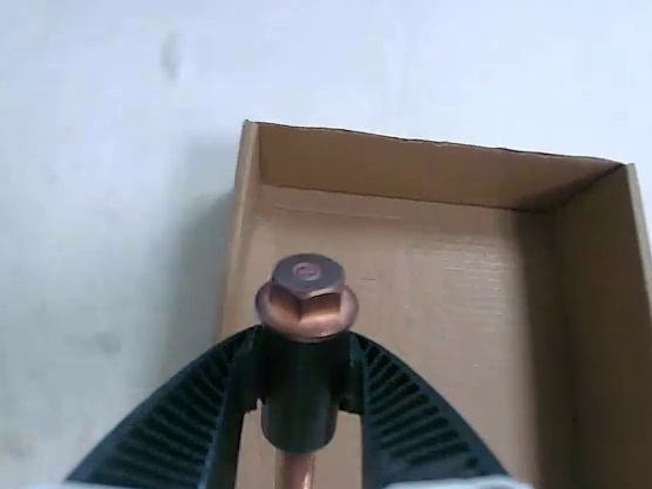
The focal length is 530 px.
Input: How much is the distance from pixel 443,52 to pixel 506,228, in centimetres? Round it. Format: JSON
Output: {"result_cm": 10}
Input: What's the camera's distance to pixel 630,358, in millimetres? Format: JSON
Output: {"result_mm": 190}
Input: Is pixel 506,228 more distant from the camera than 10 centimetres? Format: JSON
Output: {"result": true}
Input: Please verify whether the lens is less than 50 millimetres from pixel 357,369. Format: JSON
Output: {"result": false}
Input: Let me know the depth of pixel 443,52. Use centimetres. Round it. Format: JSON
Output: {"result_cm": 28}
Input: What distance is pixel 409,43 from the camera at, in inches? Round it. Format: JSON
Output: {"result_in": 11}
